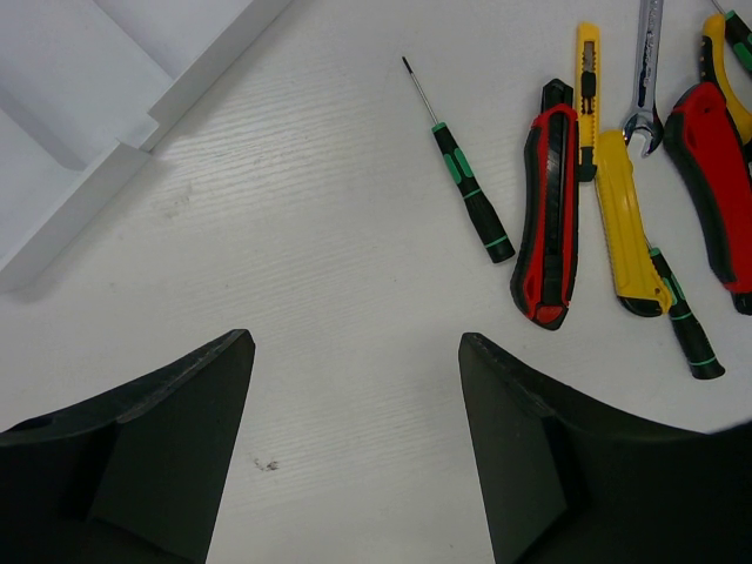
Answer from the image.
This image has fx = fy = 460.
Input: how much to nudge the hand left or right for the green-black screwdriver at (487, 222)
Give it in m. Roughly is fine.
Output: right by 0.08
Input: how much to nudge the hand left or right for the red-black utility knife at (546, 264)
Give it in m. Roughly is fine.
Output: right by 0.12
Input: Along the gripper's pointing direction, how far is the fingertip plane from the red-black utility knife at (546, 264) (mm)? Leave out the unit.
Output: 118
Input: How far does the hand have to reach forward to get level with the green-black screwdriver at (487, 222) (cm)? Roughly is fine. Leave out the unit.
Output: 14
